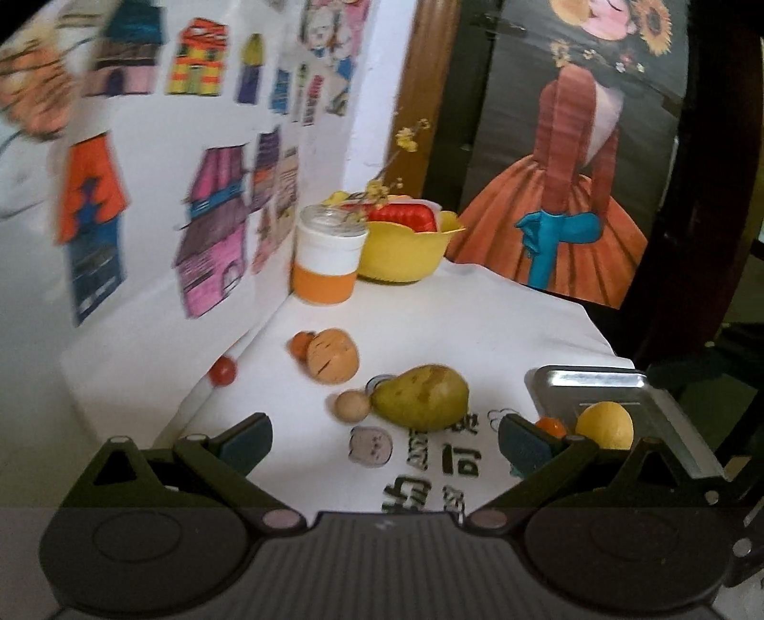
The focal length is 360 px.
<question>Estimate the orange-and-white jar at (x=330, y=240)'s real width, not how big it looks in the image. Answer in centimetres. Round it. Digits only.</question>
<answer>7</answer>
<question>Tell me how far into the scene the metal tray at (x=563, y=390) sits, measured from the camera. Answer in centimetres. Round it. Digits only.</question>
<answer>36</answer>
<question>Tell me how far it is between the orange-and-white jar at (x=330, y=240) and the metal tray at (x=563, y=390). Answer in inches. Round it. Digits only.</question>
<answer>12</answer>
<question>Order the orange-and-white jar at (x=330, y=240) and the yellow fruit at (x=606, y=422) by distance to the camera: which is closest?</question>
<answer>yellow fruit</answer>
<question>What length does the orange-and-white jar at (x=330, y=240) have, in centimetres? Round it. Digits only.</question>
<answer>12</answer>
